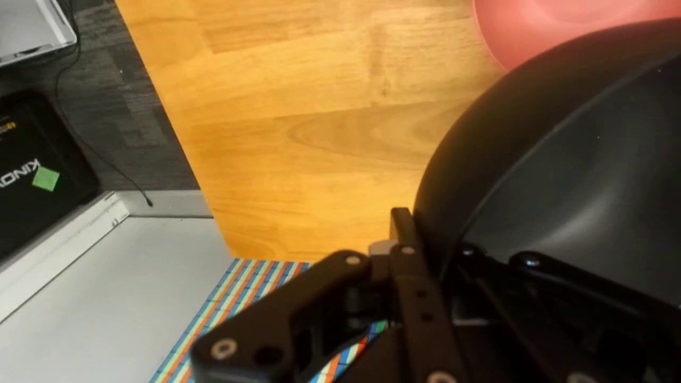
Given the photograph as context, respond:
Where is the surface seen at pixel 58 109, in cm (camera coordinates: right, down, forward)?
(-116.8, -34.6, 161.9)

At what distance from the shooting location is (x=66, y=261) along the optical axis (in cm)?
157.1

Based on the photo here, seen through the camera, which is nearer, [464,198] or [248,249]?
[464,198]

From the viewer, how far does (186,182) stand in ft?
5.369

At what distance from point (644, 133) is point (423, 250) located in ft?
0.427

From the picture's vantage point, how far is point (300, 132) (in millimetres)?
445

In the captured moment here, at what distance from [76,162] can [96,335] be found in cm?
83.0

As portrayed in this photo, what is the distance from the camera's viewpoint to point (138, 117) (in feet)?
4.950

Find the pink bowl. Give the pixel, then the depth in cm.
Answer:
[563, 26], 31.0 cm

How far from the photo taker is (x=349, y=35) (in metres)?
0.371

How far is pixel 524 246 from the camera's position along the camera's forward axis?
0.702ft

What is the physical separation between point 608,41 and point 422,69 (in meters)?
0.261

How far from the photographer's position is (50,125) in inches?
62.39

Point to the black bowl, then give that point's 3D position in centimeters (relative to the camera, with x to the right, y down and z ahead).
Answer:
(580,176), at (12.3, -0.9, 20.0)

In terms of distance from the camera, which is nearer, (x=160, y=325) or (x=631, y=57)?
(x=631, y=57)

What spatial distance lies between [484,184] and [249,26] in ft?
1.163

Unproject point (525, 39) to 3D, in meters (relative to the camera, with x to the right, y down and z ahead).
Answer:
(0.149, -0.124, 0.315)

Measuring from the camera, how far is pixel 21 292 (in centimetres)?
141.0

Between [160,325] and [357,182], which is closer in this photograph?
[357,182]
